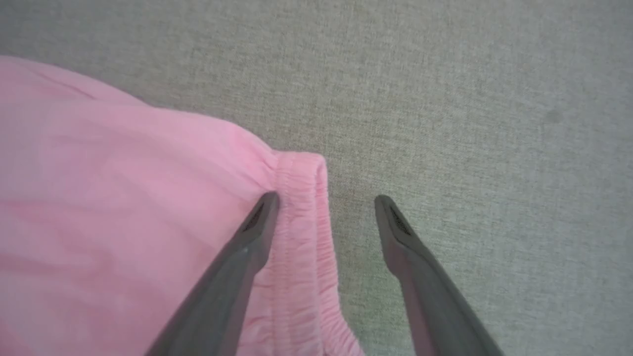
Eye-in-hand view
1. please estimate depth for the point at <255, 98>
about 113 millimetres
2. What's the distance from my viewpoint to the waistband at <301, 223>?
about 102 millimetres
3. Could you estimate how far the point at <77, 189> is from the camera?
about 99 millimetres
4. So how far away from us is the point at <540, 159> in this picture?
about 121 millimetres
5. I'm checking: the point at <103, 140> further than 64 millimetres from the camera?
yes
6. Find the depth of the point at <185, 166>.
about 103 millimetres
